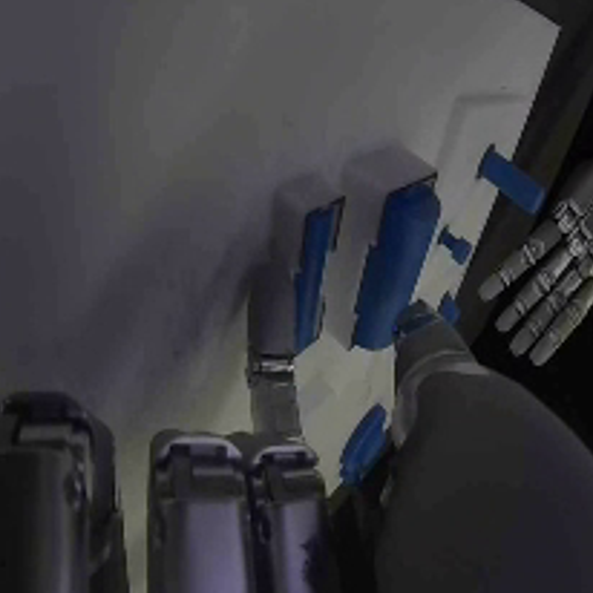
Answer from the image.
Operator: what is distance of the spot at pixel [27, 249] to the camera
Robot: 7 cm
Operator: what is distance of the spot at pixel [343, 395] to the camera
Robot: 28 cm
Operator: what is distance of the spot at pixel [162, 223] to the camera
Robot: 10 cm
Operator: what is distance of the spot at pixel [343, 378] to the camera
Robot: 26 cm
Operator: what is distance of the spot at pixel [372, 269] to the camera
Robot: 16 cm
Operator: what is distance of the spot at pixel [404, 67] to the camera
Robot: 14 cm
